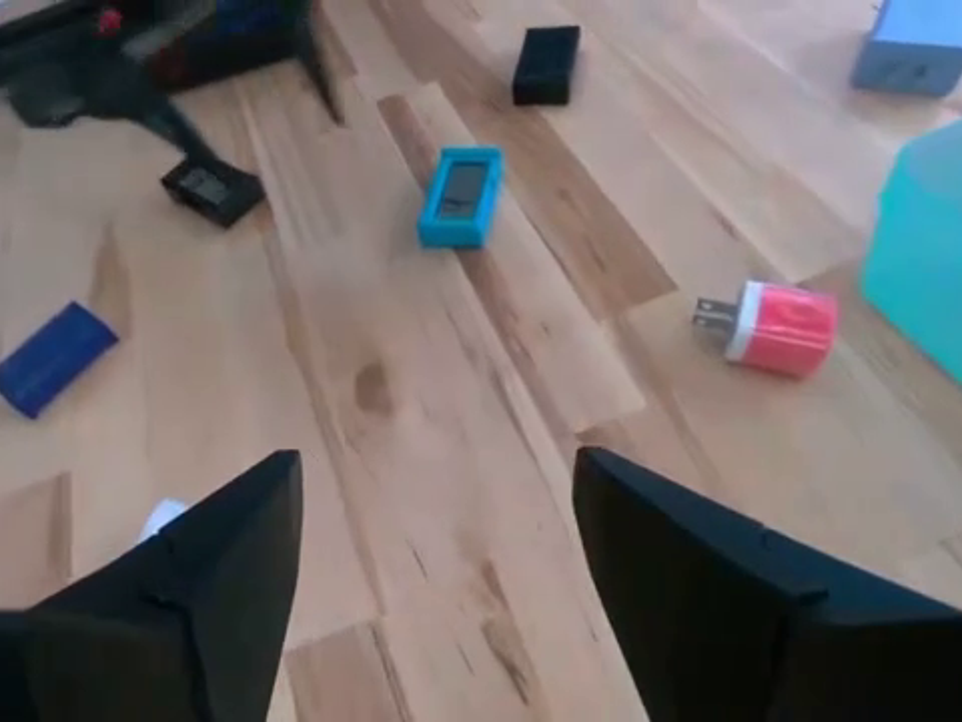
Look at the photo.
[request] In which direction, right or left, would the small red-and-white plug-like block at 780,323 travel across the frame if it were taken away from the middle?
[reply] right
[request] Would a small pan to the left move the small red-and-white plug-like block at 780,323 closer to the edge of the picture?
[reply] yes
